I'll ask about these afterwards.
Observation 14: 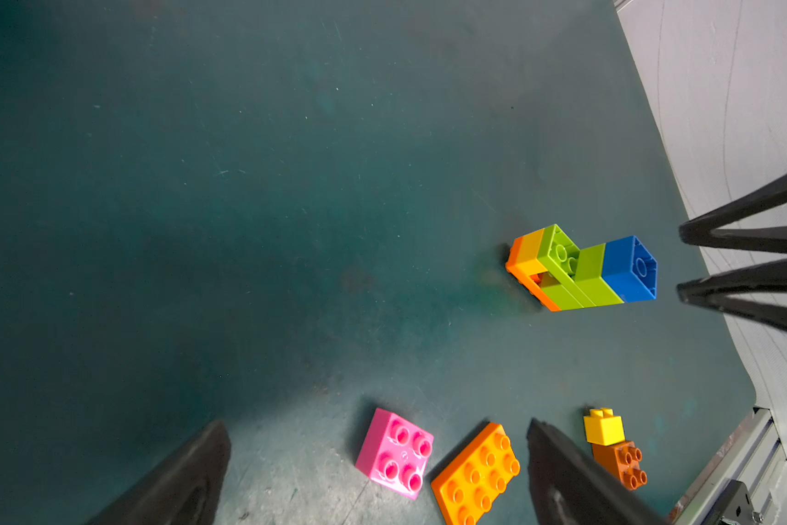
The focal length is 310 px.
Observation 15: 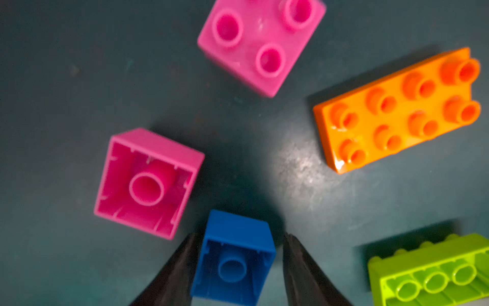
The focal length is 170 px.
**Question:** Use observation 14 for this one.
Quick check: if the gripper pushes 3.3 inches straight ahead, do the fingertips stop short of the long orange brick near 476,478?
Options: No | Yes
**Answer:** No

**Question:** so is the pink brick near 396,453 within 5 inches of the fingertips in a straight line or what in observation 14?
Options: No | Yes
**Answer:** Yes

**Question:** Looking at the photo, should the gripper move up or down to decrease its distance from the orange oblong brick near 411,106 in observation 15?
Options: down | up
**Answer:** up

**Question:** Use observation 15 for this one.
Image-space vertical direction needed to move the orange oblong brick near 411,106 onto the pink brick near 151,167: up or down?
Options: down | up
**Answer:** down

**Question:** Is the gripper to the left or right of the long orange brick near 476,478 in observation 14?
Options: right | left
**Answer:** left

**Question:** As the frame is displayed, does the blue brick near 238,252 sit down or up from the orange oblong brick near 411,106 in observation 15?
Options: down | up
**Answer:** down

